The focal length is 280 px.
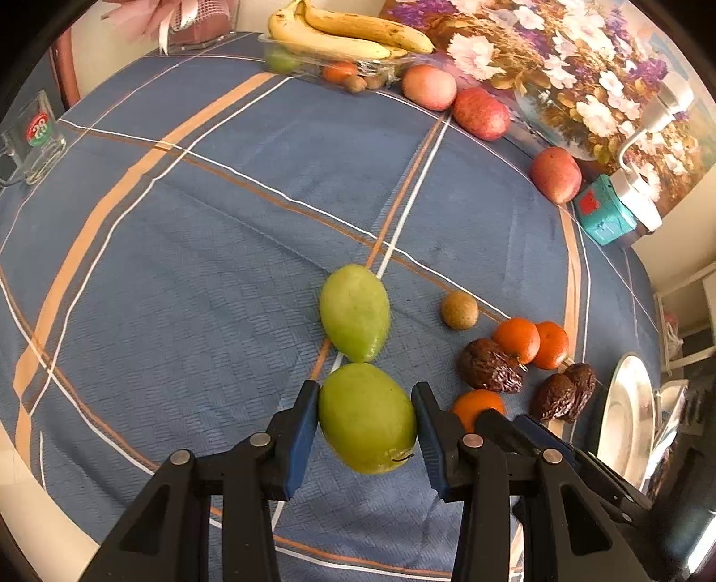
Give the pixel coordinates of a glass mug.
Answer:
(33, 143)

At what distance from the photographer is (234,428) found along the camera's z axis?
12.8 cm

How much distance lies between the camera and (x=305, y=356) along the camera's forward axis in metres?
0.151

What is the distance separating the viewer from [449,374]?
0.563 ft

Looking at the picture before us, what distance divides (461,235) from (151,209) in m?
0.246

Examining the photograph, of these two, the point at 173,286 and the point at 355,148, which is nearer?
the point at 173,286

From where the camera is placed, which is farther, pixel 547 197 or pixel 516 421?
pixel 547 197

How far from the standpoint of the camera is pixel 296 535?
4.57 inches

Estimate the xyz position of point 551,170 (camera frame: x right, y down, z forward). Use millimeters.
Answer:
(233, -177, 245)

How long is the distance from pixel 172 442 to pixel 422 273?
0.194 meters

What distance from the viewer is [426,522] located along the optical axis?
135mm

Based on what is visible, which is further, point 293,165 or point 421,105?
point 421,105

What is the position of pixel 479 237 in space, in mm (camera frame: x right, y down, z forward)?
(99, -65, 214)

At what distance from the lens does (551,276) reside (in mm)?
227

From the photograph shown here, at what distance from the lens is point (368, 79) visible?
0.238 meters

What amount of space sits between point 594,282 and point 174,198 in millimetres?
440

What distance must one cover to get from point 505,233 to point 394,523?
9.85 inches

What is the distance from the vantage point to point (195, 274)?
147 mm
